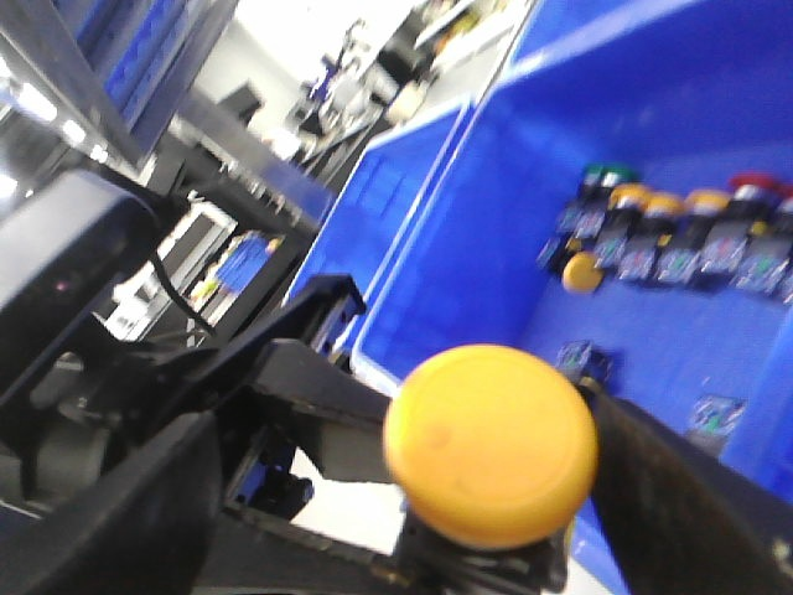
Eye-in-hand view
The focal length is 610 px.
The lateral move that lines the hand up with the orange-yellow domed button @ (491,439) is 14 mm to the right.
